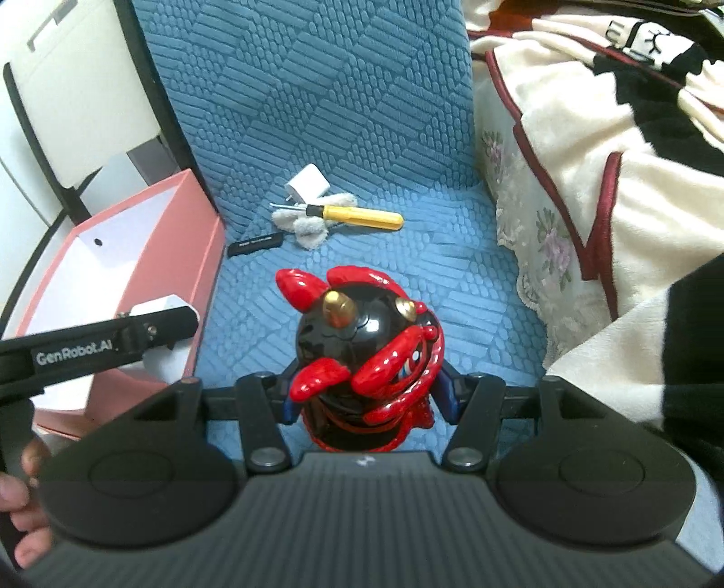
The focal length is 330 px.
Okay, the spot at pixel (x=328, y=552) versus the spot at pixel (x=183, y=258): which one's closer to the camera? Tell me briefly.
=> The nearer one is the spot at pixel (x=328, y=552).
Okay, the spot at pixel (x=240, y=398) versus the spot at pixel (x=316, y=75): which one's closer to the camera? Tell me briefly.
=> The nearer one is the spot at pixel (x=240, y=398).
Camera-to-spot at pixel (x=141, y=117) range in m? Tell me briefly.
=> 0.36 m or so.
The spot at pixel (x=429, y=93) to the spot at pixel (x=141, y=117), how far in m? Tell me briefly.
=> It's about 0.39 m.
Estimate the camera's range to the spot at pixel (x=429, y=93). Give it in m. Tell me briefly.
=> Depth: 0.34 m.
